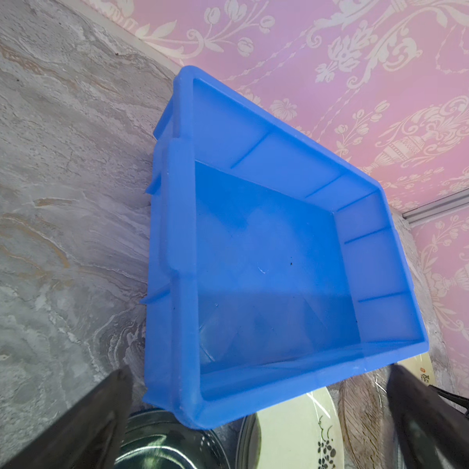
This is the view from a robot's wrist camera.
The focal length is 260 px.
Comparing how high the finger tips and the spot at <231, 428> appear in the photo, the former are higher.
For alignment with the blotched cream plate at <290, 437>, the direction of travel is right.
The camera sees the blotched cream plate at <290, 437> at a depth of 27.7 centimeters.
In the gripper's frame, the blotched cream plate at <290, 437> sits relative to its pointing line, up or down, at 21.9 centimeters down.
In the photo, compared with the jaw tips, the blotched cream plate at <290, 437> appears lower.
